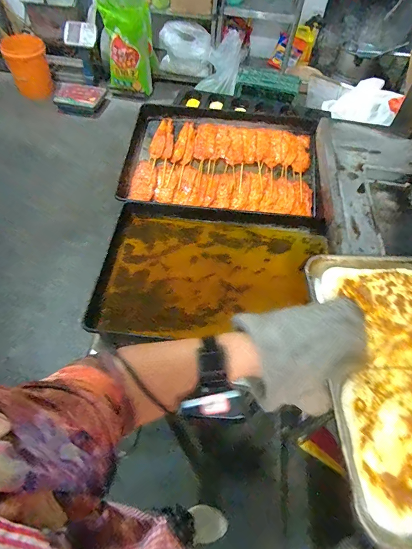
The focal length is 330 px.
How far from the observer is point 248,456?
1196 mm

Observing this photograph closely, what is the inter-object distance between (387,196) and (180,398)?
717 millimetres

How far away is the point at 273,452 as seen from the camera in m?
1.171

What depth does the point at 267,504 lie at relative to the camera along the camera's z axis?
1.129 metres

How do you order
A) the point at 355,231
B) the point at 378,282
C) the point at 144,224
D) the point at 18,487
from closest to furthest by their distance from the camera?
the point at 18,487
the point at 378,282
the point at 355,231
the point at 144,224

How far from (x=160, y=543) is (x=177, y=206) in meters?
0.815

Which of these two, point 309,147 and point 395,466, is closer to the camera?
point 395,466

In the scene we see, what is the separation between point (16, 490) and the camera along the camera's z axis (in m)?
0.175

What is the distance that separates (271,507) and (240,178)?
1.103m

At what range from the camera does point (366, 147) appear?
2.769 ft

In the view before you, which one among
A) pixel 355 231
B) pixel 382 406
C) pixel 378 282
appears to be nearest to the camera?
pixel 382 406

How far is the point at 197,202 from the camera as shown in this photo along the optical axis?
968 millimetres

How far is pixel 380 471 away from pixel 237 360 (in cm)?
22.3

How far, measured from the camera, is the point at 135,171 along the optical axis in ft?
3.330

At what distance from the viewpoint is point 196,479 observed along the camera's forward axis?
3.954 feet

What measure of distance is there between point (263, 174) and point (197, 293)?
465mm

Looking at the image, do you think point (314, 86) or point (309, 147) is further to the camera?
point (314, 86)

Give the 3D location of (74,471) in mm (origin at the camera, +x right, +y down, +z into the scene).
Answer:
(-90, 133, 221)

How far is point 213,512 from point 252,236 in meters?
0.962

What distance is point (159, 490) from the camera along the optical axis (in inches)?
46.93

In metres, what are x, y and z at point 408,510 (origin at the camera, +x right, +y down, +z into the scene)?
(0.235, 0.273, 0.385)

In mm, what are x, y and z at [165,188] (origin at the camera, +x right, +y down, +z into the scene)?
(-123, -261, 984)
